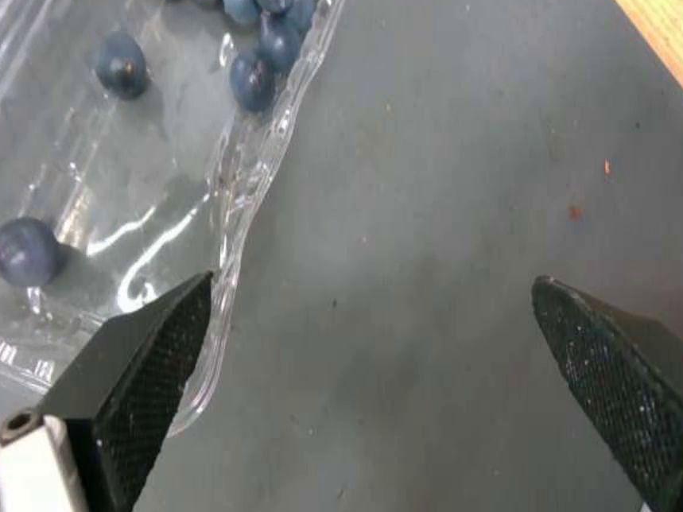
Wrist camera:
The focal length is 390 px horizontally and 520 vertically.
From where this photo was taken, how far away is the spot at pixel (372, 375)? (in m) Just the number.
0.166

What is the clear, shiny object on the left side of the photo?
It is a clear plastic container with some small round things in it.

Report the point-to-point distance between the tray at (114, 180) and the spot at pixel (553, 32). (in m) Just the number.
0.255

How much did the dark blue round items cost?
I can't tell the price from the photo.

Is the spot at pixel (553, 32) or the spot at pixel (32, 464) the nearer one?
spot at pixel (32, 464)

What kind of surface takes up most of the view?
A flat, dull grey surface with small specks.

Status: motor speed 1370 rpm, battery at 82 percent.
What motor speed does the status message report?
1370 rpm.

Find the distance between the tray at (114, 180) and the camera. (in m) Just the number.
0.160

